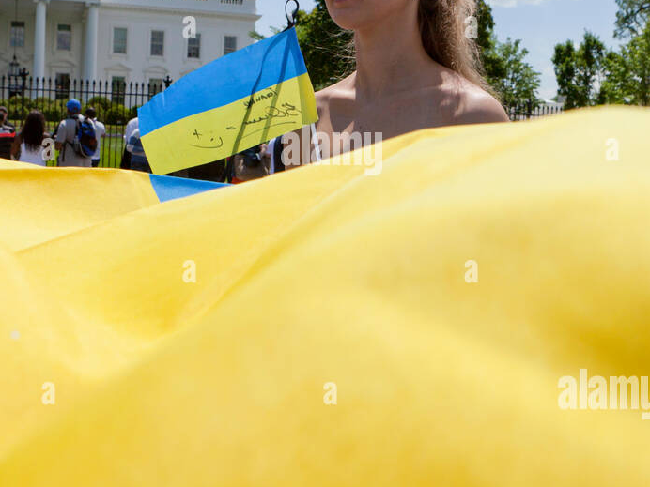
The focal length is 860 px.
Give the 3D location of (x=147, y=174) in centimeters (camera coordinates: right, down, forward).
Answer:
(-41, -16, 198)

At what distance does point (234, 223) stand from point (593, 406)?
1.63 feet

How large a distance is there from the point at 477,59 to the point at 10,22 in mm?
69754

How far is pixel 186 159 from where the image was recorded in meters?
2.13

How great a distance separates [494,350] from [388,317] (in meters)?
0.09

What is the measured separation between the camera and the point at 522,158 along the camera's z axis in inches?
32.7

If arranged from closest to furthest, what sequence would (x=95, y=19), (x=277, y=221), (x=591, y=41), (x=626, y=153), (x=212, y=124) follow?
(x=626, y=153) → (x=277, y=221) → (x=212, y=124) → (x=591, y=41) → (x=95, y=19)

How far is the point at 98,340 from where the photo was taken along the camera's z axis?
2.81ft

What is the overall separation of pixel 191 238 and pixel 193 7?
71827 mm

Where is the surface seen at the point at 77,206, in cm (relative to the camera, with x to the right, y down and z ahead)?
(-47, -7, 163)

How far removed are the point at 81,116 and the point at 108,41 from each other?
191ft

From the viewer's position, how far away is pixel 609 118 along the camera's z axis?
2.80 feet

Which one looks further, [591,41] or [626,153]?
[591,41]

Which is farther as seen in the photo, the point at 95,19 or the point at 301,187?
the point at 95,19

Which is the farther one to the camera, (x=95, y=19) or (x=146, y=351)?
(x=95, y=19)

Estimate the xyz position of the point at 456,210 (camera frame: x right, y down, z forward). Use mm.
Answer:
(117, -30, 769)

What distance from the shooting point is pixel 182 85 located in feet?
7.29

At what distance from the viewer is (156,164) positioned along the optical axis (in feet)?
7.06

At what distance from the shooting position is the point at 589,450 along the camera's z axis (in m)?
0.63

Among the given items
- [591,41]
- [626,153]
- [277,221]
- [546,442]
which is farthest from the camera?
[591,41]

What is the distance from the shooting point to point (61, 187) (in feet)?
5.51

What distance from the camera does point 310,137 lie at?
231 centimetres

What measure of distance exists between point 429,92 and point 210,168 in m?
0.61
